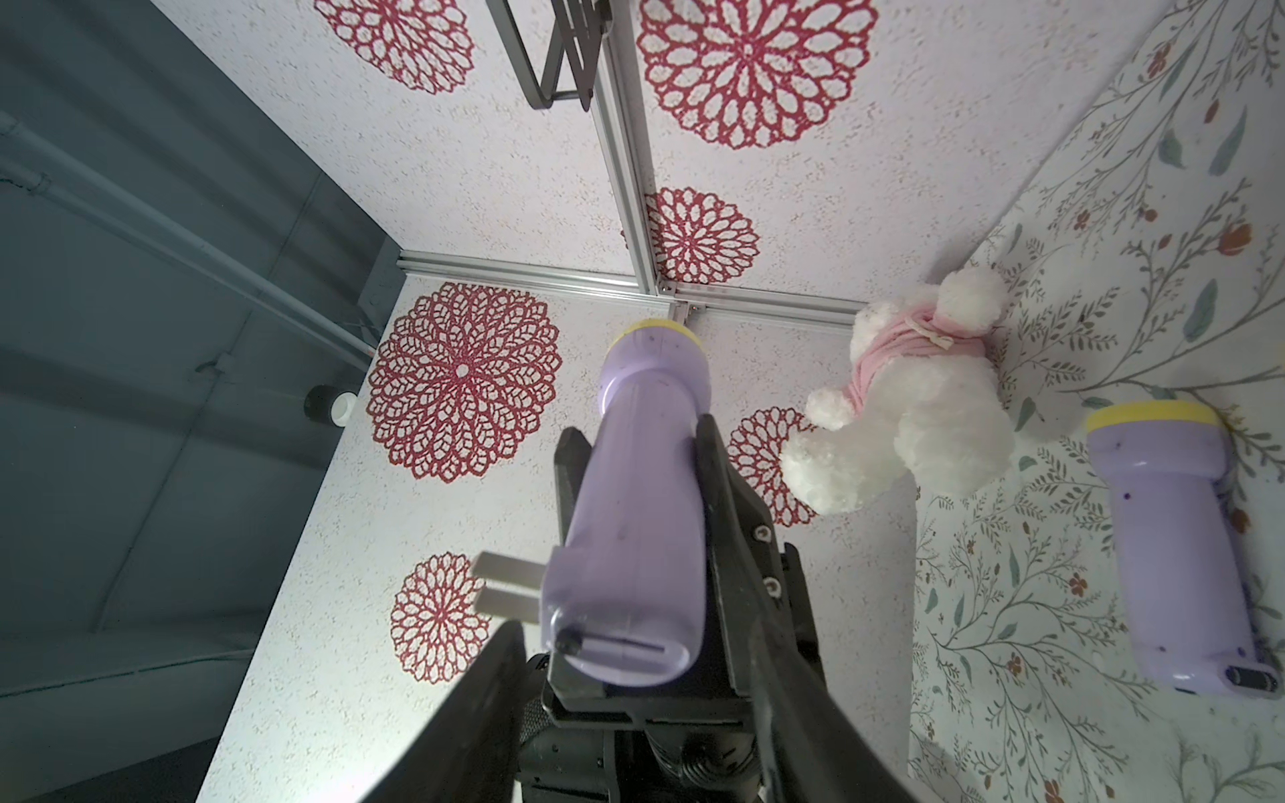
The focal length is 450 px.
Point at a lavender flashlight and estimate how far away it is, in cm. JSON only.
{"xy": [622, 589], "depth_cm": 9.5}
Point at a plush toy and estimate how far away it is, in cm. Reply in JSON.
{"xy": [917, 413], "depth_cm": 34.5}
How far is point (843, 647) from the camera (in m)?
0.59
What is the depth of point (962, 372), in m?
0.39
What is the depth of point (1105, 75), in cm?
35.3
